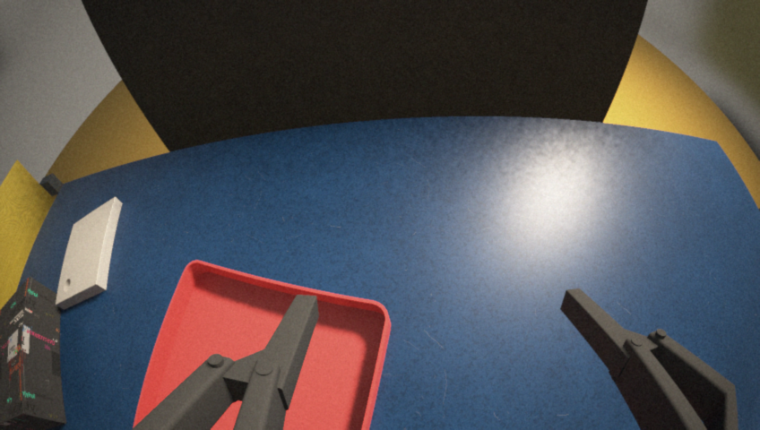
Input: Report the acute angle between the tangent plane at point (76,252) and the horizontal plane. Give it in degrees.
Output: 0 deg
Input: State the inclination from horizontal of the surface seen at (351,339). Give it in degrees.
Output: 0 deg
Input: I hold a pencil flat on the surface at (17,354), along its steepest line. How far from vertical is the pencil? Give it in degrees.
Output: 89 deg
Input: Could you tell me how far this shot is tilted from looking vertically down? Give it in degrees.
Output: 35 deg
